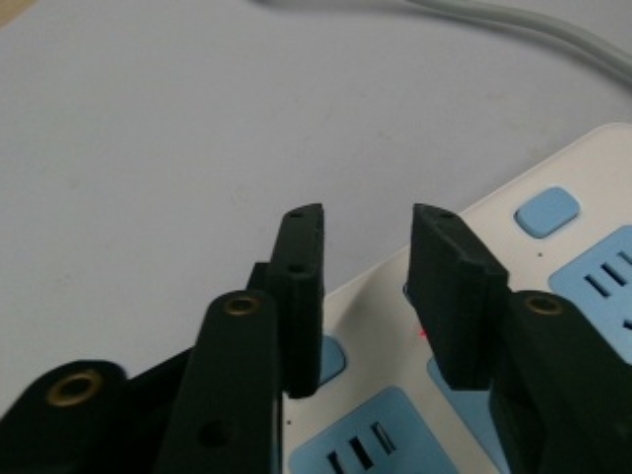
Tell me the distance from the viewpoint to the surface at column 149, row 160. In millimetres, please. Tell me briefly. About 197 mm from the camera.
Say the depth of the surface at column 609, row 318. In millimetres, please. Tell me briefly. Depth: 104 mm.
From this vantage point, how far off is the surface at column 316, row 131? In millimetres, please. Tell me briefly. Depth: 188 mm.
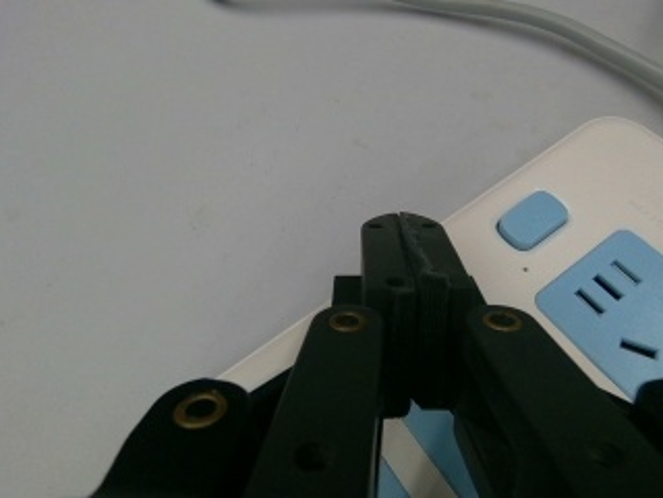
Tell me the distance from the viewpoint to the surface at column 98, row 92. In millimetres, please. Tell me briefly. About 214 mm from the camera.
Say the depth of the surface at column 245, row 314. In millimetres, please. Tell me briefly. Depth: 147 mm.
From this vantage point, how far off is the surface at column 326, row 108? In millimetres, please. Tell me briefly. Depth: 183 mm.
